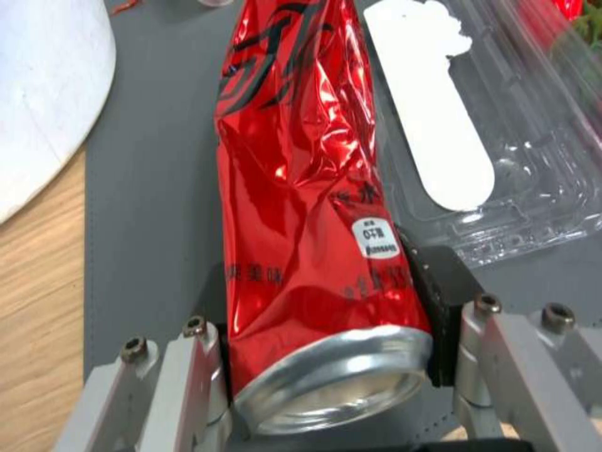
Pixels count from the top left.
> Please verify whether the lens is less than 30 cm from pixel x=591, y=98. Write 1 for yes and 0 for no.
1
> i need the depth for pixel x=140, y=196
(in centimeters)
approximately 17.2 cm
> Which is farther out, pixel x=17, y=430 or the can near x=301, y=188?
pixel x=17, y=430
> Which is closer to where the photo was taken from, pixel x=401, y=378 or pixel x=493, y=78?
pixel x=401, y=378
